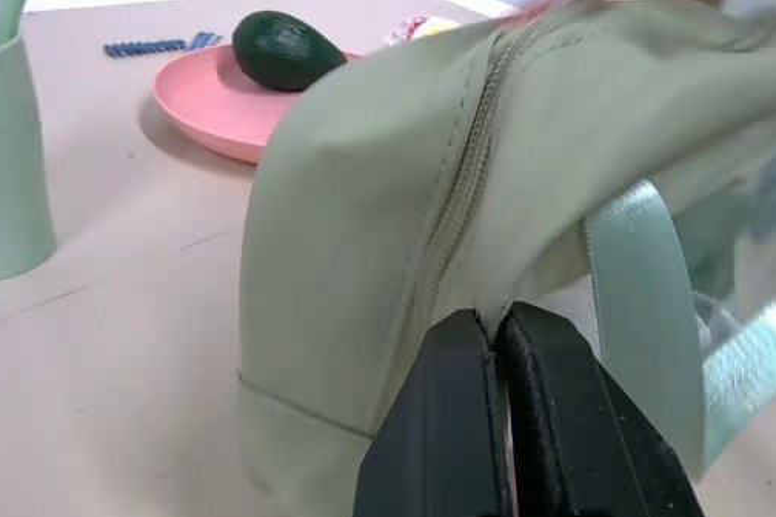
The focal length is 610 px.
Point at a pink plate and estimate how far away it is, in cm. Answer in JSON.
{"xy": [233, 111], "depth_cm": 44.3}
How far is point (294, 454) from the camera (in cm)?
14.9
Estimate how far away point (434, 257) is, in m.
0.12
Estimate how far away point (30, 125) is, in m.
0.27
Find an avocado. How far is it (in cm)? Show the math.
Pixel: (288, 50)
Edge pixels: (260, 84), (306, 24)
Size in pixels = √((306 − 260)² + (84 − 24)²) = 76 px
Real size ≈ 5.9 cm
Distance = focal length × real size / size in pixels = 610 × 5.9 / 76 = 47.4 cm
